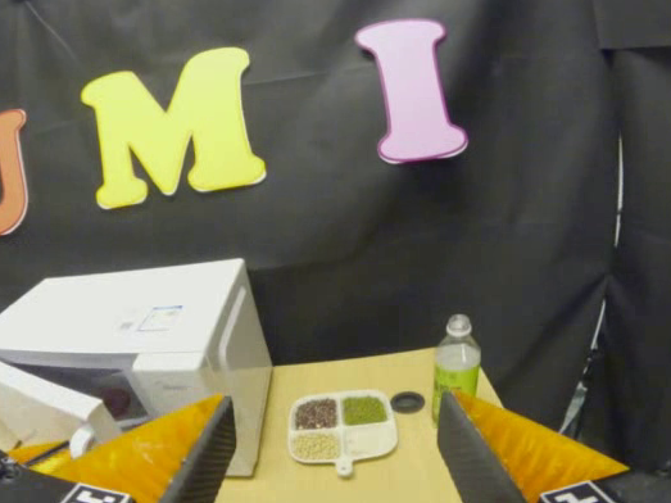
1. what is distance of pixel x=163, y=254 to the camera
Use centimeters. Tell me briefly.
Pixel x=163, y=254 sits about 79.7 centimeters away.
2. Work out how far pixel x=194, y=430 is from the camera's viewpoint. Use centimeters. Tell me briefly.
Close to 11.7 centimeters.
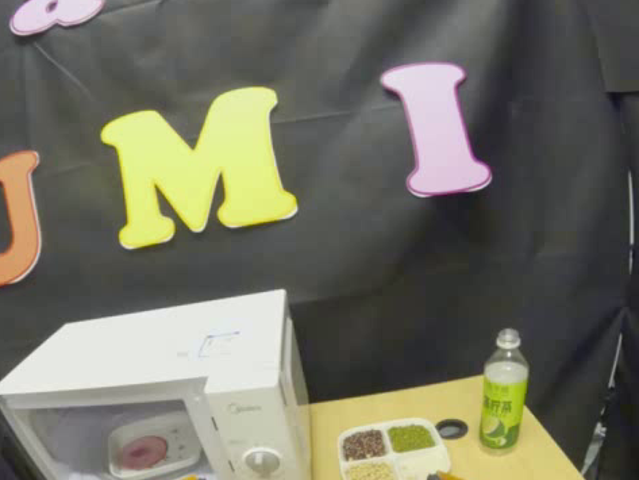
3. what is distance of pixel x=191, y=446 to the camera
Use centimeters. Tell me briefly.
Pixel x=191, y=446 sits about 58.4 centimeters away.
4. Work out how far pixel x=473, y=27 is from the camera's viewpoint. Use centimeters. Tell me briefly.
Close to 77.3 centimeters.
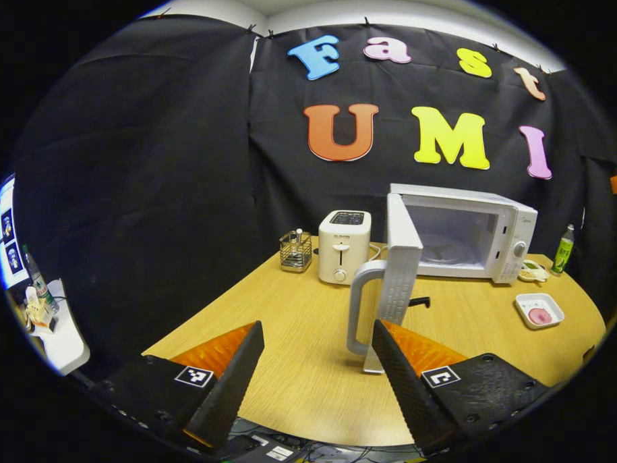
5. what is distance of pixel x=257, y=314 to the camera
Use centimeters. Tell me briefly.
Pixel x=257, y=314 sits about 39.0 centimeters away.
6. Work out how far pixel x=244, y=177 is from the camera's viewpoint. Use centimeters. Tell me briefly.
Close to 81.3 centimeters.
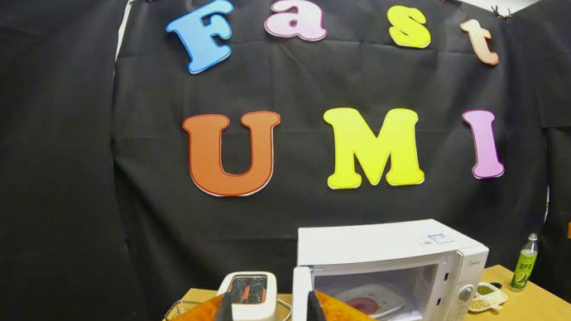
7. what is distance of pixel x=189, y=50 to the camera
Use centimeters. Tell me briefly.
Pixel x=189, y=50 sits about 79.6 centimeters away.
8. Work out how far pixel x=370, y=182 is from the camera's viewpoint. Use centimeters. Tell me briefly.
Close to 78.9 centimeters.
